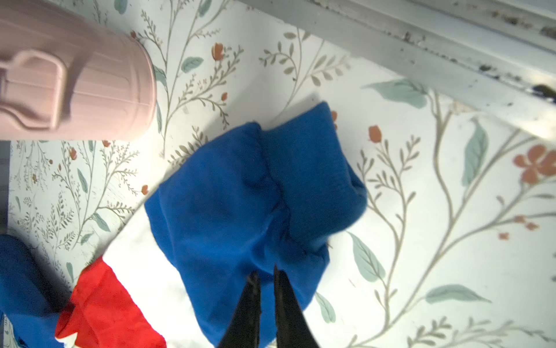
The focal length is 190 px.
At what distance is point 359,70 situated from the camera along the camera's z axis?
0.371 ft

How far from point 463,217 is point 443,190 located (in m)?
0.02

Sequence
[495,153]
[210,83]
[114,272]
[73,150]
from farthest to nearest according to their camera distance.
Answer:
[73,150] → [114,272] → [210,83] → [495,153]

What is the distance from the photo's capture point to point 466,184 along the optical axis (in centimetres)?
10.0

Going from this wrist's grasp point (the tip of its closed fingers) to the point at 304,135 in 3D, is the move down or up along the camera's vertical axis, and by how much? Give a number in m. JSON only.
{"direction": "up", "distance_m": 0.071}

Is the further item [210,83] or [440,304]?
[210,83]

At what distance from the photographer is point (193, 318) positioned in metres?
0.19

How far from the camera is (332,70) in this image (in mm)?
119

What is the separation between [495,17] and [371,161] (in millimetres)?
83

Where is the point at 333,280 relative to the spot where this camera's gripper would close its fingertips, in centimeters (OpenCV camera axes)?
(4.2, 1.9, 3.8)

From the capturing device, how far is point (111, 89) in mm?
144

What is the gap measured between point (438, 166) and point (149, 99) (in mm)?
217

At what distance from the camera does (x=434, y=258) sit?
4.31 inches

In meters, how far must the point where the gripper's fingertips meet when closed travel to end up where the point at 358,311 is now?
0.08

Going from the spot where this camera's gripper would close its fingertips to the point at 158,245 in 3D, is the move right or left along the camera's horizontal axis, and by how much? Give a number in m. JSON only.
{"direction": "left", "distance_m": 0.105}

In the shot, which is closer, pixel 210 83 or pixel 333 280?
pixel 333 280

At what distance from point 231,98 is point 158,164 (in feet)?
0.32

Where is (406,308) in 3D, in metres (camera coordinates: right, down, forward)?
(0.082, 0.077, 0.118)

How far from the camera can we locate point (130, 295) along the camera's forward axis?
21.1cm

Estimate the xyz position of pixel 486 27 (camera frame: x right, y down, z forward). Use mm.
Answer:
(105, -65, 95)

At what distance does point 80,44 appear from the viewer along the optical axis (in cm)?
12.2

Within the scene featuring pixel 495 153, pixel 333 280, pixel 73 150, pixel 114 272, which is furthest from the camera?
pixel 73 150

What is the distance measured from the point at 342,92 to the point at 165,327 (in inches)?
10.69

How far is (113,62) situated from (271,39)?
0.12 metres

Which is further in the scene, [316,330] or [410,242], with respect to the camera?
[316,330]

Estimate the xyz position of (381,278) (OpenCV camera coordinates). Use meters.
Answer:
(0.069, 0.062, 0.122)

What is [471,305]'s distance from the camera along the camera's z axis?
0.346 feet
